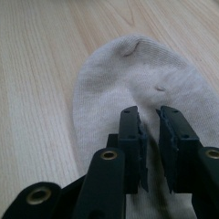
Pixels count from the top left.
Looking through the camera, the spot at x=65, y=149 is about 117 mm away.
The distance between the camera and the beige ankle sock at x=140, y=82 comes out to 116 mm.
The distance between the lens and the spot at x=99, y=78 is 122 mm.
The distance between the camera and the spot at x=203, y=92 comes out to 105 mm.
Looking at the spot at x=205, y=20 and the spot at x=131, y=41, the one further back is the spot at x=205, y=20.
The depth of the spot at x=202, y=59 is 135 mm.
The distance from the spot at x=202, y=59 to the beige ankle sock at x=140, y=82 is 56 mm.
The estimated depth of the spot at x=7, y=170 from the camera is 116 mm.
